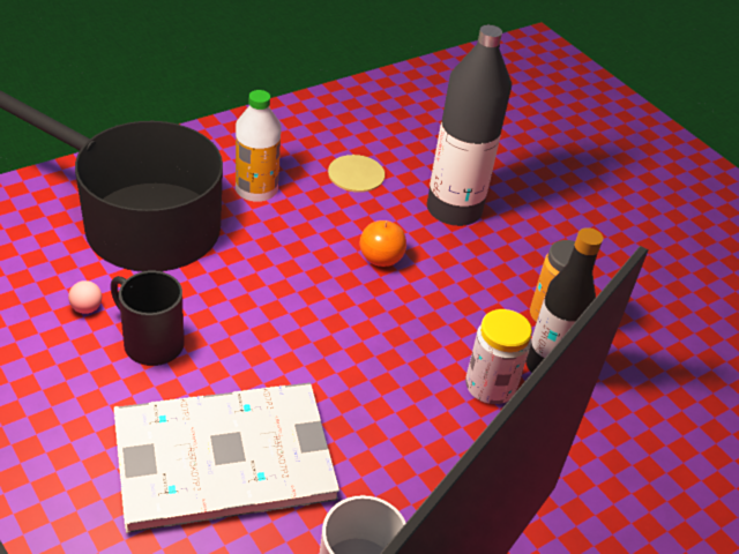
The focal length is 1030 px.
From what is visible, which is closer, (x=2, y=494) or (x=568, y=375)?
(x=568, y=375)

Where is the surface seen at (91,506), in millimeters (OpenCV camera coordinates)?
(-312, 257, 1153)

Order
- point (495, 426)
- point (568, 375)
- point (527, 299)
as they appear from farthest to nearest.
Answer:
point (527, 299) > point (568, 375) > point (495, 426)

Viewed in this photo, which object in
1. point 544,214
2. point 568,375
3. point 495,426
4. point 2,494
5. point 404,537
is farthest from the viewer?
point 544,214

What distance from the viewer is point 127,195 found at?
1532mm

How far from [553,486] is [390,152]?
759 mm

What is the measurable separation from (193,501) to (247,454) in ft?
0.288

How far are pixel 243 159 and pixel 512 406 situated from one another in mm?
890

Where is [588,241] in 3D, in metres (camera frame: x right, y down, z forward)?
(0.258, -0.042, 1.211)

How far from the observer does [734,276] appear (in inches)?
60.87

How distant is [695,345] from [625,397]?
0.157 metres

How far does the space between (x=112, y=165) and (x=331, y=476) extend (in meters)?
0.602

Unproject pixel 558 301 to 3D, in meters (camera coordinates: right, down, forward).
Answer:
(0.233, 0.031, 1.266)

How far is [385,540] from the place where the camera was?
1.136 meters

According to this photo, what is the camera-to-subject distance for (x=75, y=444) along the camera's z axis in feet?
3.968

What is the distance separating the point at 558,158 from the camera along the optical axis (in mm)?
1716

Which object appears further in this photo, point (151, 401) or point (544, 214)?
point (544, 214)

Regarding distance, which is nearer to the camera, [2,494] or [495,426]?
[495,426]

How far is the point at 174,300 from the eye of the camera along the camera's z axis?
131.5 centimetres

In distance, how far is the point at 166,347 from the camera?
1.293 meters

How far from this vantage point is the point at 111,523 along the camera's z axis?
3.739ft

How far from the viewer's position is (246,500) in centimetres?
115.7

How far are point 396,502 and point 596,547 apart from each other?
23.5cm
